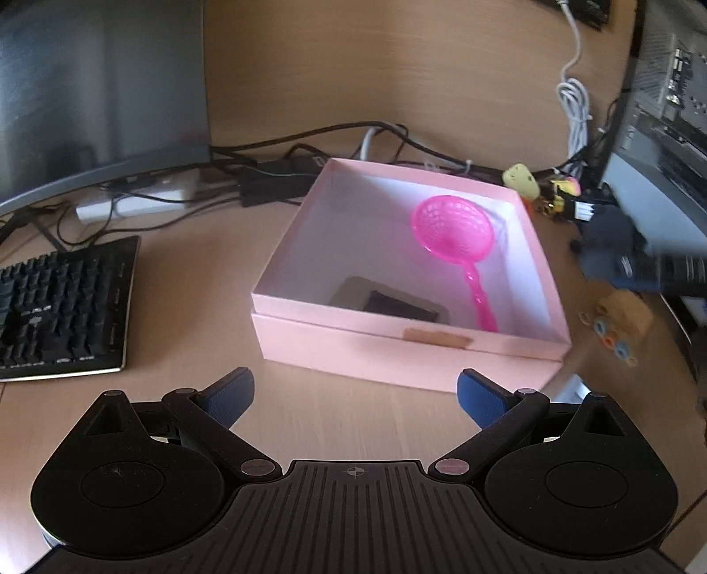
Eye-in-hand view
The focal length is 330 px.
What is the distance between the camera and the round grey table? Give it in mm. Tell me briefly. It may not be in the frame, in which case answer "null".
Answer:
null
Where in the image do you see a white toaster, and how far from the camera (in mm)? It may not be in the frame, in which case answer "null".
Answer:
null
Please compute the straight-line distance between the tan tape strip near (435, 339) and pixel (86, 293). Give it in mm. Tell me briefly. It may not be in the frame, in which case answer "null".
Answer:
distance from the tan tape strip near (435, 339) to pixel (86, 293) is roughly 275 mm
